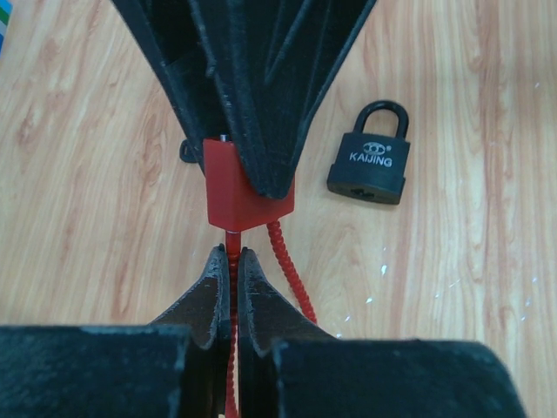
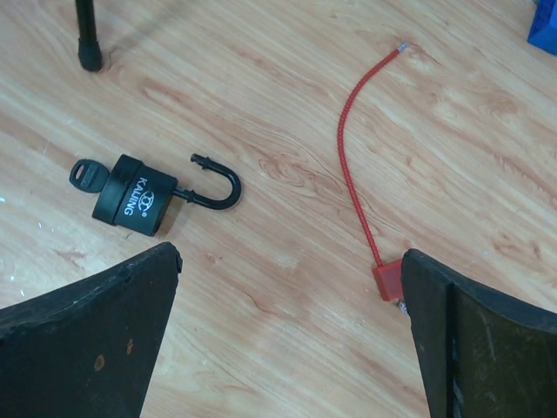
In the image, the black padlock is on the left.
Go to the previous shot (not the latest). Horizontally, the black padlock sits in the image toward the right.
